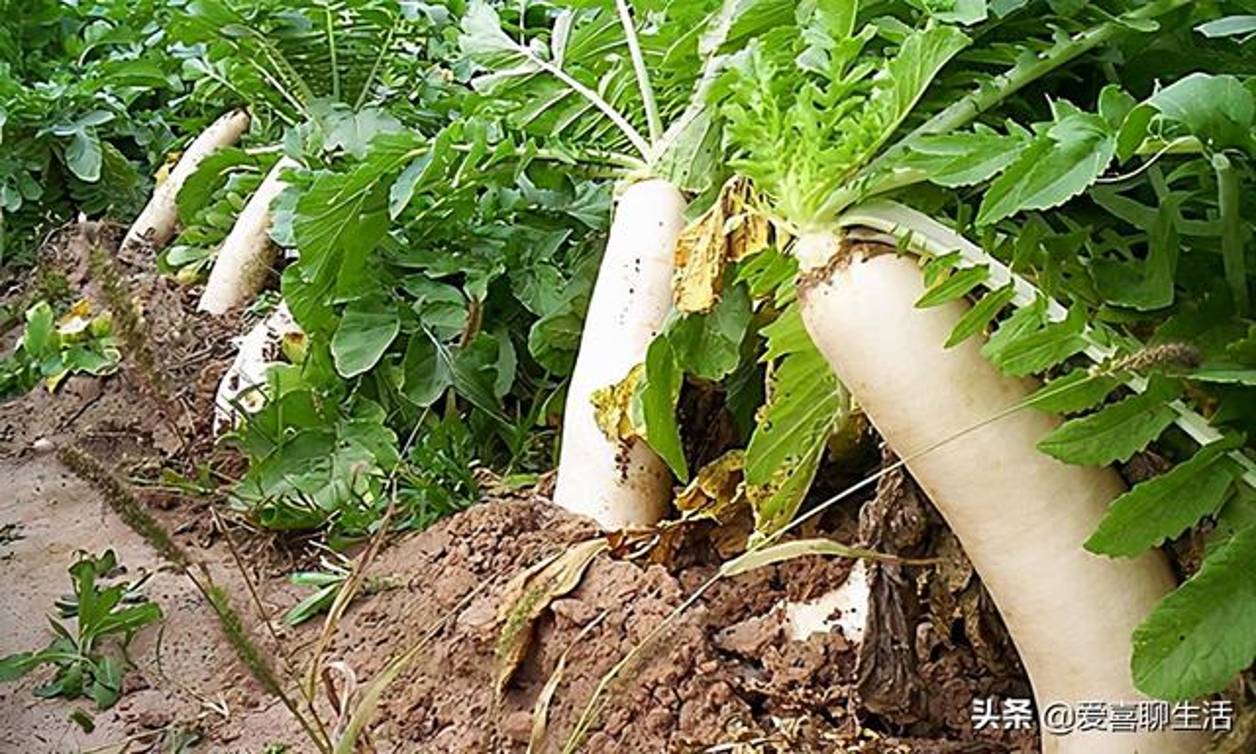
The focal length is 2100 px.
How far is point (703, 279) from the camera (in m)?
1.29
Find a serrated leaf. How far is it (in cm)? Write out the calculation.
Position in the image: (791, 436)
Edge pixels: (762, 533), (815, 348)
Size in the image = √((815 − 762)² + (533 − 348)²) = 192 px
Actual size ≈ 11.5 cm
Depth = focal length × actual size / size in the image = 2100 × 11.5 / 192 = 125.8 cm
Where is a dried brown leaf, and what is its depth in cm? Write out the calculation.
Position in the image: (538, 601)
Edge pixels: (497, 692), (597, 538)
Size in the image = √((597 − 497)² + (692 − 538)²) = 184 px
Actual size ≈ 10.9 cm
Depth = focal length × actual size / size in the image = 2100 × 10.9 / 184 = 124.4 cm
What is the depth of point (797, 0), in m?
1.26
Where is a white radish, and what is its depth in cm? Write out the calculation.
Position in the image: (613, 356)
Edge pixels: (601, 525), (652, 179)
Size in the image = √((652 − 601)² + (525 − 179)²) = 350 px
Actual size ≈ 23.0 cm
Depth = focal length × actual size / size in the image = 2100 × 23.0 / 350 = 138.0 cm
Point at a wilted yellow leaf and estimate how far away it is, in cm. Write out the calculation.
Position in the image: (717, 246)
Edge pixels: (680, 309), (752, 189)
Size in the image = √((752 − 680)² + (309 − 189)²) = 140 px
Actual size ≈ 8.6 cm
Depth = focal length × actual size / size in the image = 2100 × 8.6 / 140 = 129.0 cm
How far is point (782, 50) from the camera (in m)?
1.24
